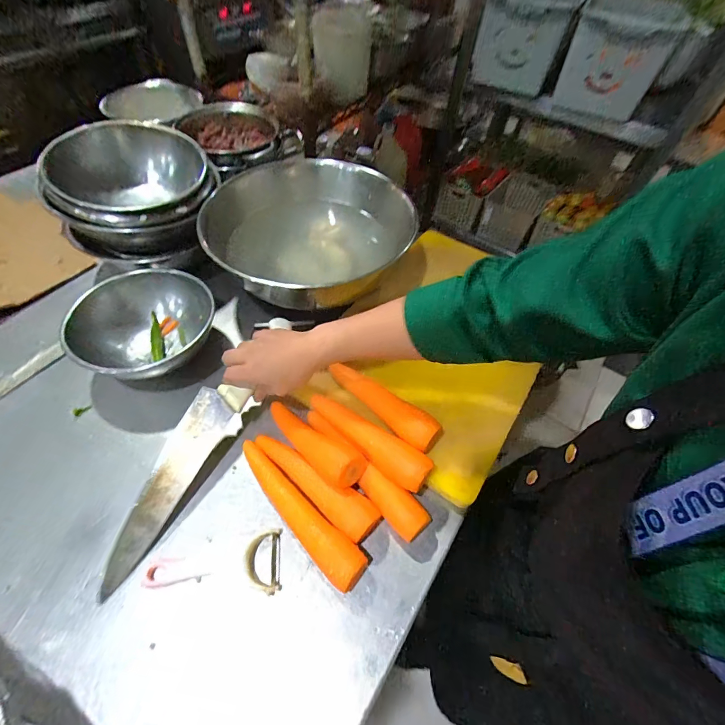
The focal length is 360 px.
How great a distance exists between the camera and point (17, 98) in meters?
1.903

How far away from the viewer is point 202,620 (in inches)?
14.73

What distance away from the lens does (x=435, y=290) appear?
0.388 meters

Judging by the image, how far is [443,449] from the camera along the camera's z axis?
46.1 centimetres

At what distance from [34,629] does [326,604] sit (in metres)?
0.290

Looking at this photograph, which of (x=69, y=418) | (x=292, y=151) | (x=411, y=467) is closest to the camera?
(x=411, y=467)

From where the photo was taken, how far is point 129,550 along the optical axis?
388 millimetres

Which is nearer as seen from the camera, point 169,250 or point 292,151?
point 169,250

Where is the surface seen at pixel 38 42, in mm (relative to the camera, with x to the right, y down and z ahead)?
(-1538, -1517, 1705)

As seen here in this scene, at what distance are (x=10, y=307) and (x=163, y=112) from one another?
0.565m

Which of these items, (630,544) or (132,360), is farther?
(132,360)

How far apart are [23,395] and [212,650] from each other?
17.19 inches

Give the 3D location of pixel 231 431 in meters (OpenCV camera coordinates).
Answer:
(-0.171, 0.091, 0.472)

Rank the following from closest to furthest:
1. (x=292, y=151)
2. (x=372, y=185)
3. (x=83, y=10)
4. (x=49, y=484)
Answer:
(x=49, y=484)
(x=372, y=185)
(x=292, y=151)
(x=83, y=10)

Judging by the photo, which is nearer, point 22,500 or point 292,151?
point 22,500

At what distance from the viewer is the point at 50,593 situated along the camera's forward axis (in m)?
0.377

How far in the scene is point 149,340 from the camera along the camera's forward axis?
542 mm

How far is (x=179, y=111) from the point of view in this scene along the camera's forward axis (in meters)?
0.863

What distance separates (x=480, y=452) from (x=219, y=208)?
54.2cm

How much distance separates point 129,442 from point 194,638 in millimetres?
249

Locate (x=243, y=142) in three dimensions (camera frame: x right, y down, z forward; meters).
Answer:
(-0.262, -0.484, 0.791)

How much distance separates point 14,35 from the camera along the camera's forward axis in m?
1.672

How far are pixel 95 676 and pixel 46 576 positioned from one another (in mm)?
121
